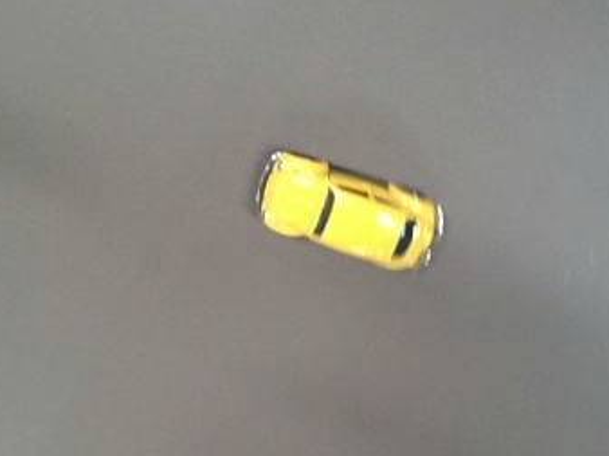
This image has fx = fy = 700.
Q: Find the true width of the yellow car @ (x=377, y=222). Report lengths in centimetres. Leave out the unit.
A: 4.7
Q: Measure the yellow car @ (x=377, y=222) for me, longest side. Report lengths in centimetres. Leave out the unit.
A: 11.4
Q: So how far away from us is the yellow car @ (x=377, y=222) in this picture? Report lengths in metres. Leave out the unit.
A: 0.403
